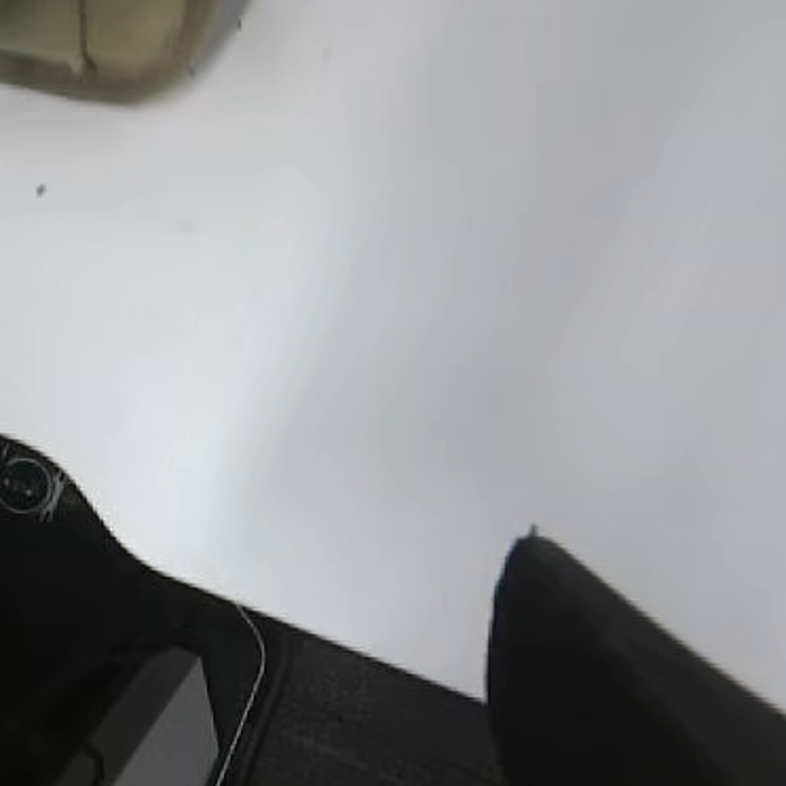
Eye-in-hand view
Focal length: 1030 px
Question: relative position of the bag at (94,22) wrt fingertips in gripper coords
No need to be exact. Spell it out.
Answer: left two inches, then up two inches, then forward ten inches

